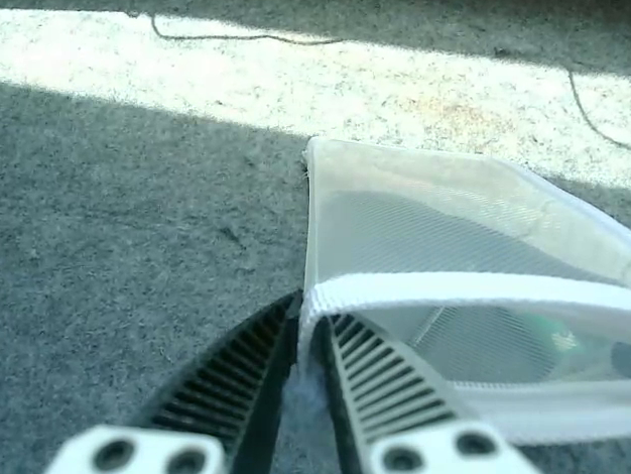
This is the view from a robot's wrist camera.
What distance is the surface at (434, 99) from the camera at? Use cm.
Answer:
32.4 cm.
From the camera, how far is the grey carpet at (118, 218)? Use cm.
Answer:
29.1 cm.
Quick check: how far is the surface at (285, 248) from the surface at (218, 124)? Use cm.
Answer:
10.1 cm.
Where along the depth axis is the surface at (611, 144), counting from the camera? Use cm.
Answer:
31.4 cm.
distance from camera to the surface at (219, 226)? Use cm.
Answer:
29.0 cm.
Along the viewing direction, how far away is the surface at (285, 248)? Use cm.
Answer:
28.6 cm.
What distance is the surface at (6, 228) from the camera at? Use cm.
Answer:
28.8 cm.
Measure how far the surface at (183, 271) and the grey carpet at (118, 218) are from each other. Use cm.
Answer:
5.6 cm.
